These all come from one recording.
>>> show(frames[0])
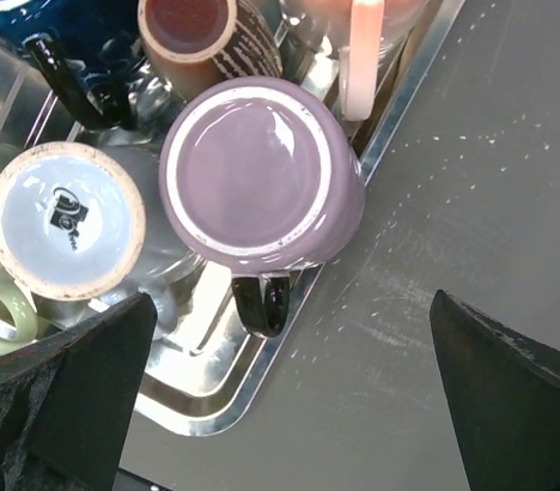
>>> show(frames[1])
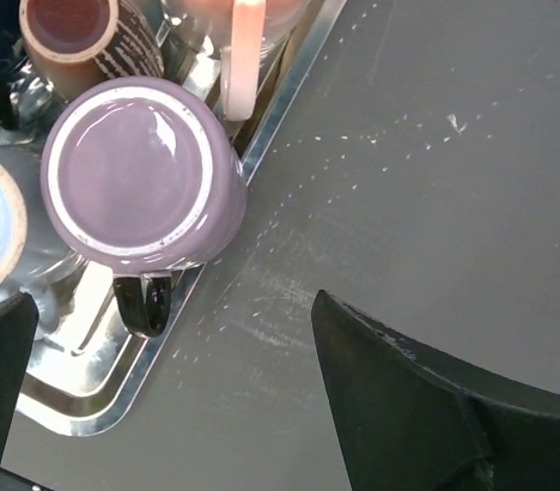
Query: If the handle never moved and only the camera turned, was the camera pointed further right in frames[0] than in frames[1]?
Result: no
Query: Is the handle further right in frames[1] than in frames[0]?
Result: no
